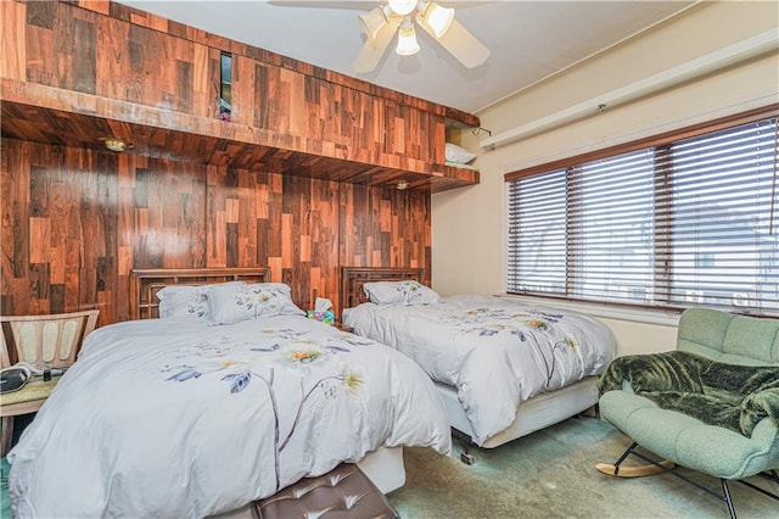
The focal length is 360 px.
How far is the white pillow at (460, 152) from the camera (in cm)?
391.0
